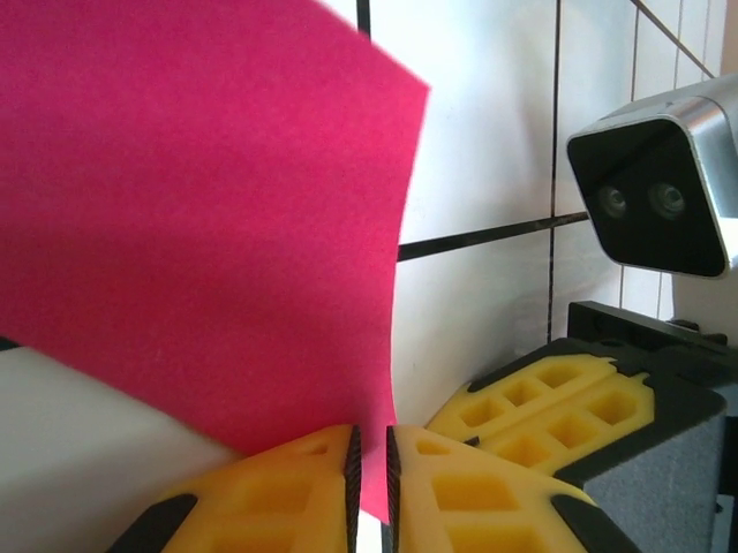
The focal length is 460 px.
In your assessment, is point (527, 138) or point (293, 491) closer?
point (293, 491)

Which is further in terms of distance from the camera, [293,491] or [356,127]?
[356,127]

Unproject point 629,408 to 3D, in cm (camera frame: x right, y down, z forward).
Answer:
(6.1, 3.0, 10.5)

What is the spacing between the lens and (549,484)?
67mm

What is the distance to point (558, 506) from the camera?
0.061 meters

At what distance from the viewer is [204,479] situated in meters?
0.069

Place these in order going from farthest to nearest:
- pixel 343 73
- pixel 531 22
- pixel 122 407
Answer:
pixel 531 22 > pixel 343 73 > pixel 122 407

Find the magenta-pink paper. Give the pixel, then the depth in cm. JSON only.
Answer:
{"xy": [206, 230], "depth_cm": 6.9}

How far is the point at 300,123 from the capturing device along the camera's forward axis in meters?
0.081

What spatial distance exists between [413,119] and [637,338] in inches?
3.81

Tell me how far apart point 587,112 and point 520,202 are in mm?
70

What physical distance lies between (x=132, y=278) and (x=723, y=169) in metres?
0.119

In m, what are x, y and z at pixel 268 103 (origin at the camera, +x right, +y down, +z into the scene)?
(-0.016, -0.029, 0.075)

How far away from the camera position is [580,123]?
182mm

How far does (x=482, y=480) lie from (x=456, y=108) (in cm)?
9.0

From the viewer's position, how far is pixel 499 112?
0.135 m

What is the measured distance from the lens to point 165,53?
63 mm

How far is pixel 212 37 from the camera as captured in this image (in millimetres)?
67
